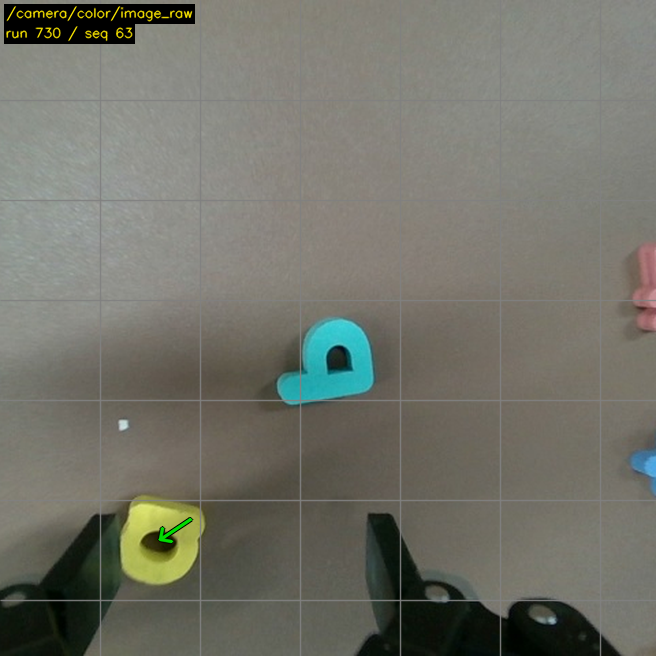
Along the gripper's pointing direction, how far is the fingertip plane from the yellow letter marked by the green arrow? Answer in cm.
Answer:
0.8 centimeters.
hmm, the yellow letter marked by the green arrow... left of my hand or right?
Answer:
Left.
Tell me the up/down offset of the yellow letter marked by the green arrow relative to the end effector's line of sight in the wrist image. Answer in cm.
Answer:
Down 0.6 centimeters.
